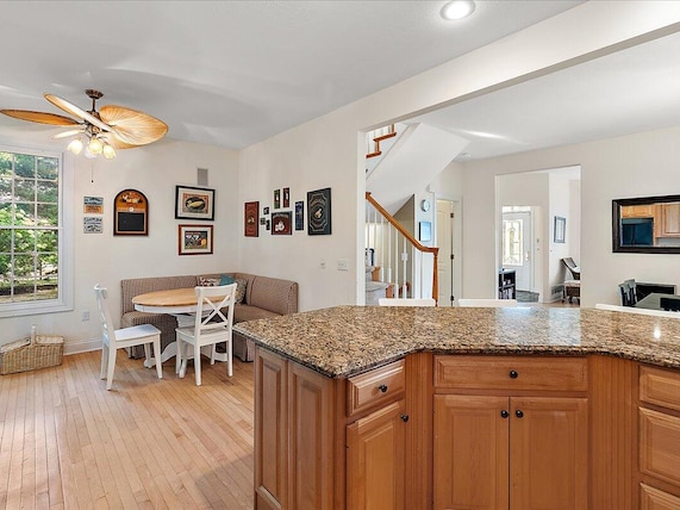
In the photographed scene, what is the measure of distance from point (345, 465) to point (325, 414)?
0.20 m

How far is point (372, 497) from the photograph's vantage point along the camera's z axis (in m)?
1.39

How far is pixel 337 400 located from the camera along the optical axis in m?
1.30

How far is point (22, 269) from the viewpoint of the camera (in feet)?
13.1

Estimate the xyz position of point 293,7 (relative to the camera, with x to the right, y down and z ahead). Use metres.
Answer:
(-0.28, -1.46, 2.16)

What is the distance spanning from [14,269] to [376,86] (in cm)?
433

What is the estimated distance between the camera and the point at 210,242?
5384 millimetres

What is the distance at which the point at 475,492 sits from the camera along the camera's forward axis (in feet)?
5.11

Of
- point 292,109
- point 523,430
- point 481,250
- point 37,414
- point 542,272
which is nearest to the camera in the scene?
point 523,430

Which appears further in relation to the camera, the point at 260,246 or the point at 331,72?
the point at 260,246

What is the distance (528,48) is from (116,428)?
3810 mm

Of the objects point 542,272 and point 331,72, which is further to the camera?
point 542,272

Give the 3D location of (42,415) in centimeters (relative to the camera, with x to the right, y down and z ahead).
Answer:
(-232, 125, 277)

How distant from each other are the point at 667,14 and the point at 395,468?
8.19 feet

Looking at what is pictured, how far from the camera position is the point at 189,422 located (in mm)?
2710

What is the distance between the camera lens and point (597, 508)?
1506 millimetres

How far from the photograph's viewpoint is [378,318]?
2.02 metres

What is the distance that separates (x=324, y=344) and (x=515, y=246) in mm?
8968

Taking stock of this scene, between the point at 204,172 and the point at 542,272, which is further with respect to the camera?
the point at 542,272

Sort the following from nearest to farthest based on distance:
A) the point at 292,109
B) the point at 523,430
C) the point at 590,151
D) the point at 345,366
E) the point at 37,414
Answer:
the point at 345,366 → the point at 523,430 → the point at 37,414 → the point at 292,109 → the point at 590,151

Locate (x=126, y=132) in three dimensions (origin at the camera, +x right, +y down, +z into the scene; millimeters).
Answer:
(-1955, -1117, 3288)

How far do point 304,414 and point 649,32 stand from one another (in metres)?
2.51

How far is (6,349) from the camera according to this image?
11.9 ft
